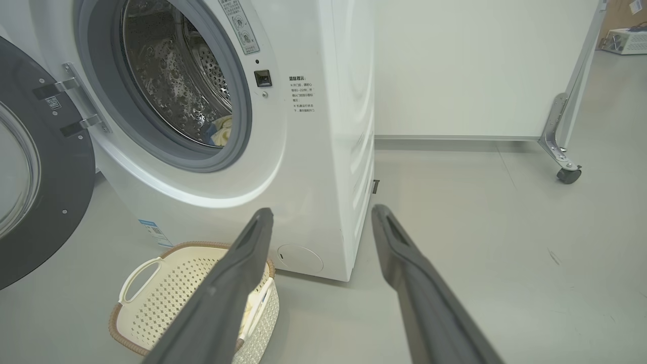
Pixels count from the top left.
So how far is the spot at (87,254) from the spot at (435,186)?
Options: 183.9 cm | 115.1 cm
115.1 cm
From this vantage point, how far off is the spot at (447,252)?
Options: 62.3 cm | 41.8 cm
62.3 cm
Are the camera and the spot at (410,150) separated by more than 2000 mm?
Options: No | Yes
No
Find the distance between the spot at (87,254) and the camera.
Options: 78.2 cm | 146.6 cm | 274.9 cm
78.2 cm
